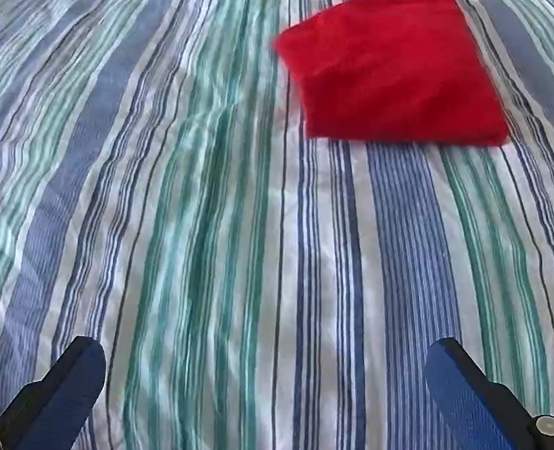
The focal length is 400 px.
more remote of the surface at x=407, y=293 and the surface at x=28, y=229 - the surface at x=28, y=229
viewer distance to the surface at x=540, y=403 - 208mm
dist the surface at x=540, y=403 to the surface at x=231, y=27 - 517mm
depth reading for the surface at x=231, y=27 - 472mm
